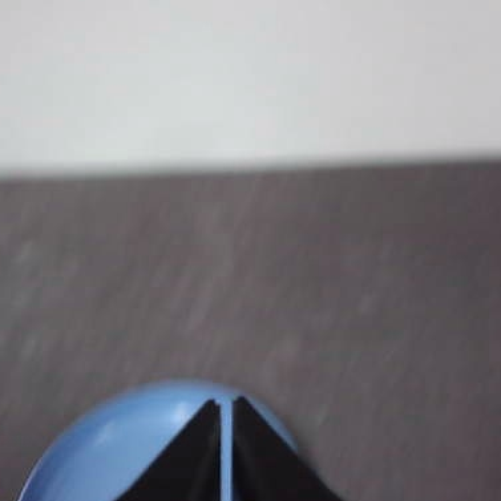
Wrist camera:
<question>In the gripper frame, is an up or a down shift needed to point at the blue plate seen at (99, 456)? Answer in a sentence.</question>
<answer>For pointing at the blue plate seen at (99, 456), the required vertical shift in the gripper's frame is down.</answer>
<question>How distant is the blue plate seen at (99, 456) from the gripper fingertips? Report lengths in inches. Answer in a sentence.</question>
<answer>The Euclidean distance from the gripper fingertips to the blue plate seen at (99, 456) is 14.4 inches.</answer>
